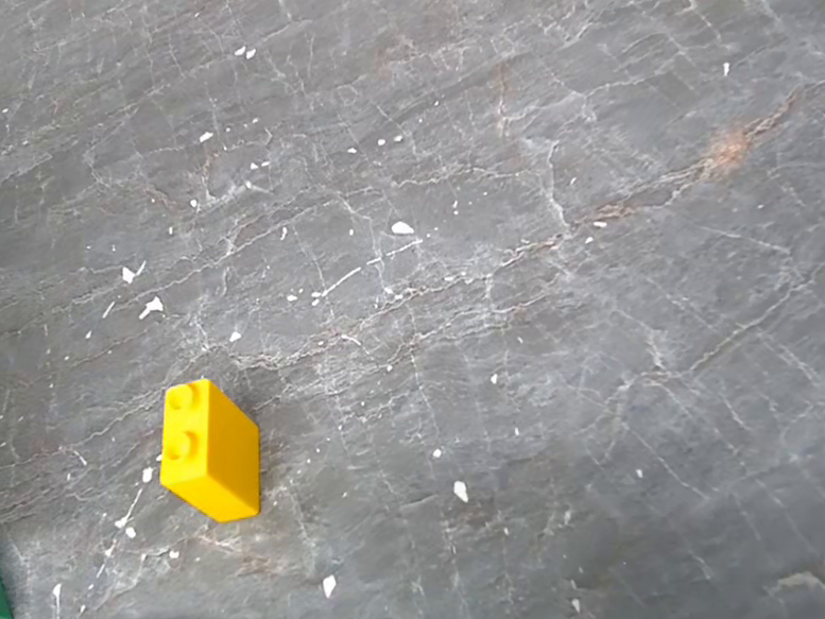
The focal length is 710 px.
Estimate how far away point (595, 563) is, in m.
0.21
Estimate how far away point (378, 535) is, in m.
0.23
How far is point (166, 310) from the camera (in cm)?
30.3
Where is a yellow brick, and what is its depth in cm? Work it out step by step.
Pixel: (208, 434)
Edge pixels: (210, 381), (210, 517)
Span in the image = 517 - 381 = 136 px
Physical span: about 4.2 cm
Distance = focal length * physical span / span in the image = 710 * 4.2 / 136 = 21.9 cm
